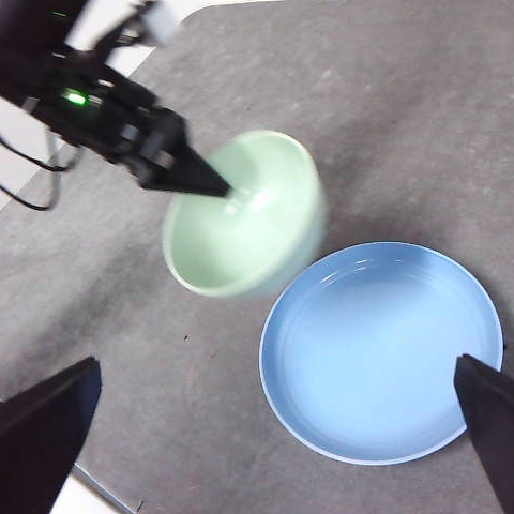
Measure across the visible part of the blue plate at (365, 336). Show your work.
Actual size ≈ 19.5 cm
Edge pixels: (321, 452), (434, 251)
Size in the image = √((434 − 321)² + (452 − 251)²) = 231 px
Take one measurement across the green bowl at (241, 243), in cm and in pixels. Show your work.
Actual size ≈ 14.2 cm
Edge pixels: (176, 279), (314, 164)
Size in the image = √((314 − 176)² + (279 − 164)²) = 180 px
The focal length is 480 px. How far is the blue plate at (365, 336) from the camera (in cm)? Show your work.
Depth = focal length × actual size ÷ size in the image = 480 × 19.5 ÷ 231 = 40.5 cm
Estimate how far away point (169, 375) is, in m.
0.483
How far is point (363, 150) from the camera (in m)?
0.573
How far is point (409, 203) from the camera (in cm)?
50.1
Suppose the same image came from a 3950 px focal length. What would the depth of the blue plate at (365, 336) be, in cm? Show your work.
Depth = focal length × actual size ÷ size in the image = 3950 × 19.5 ÷ 231 = 333.4 cm
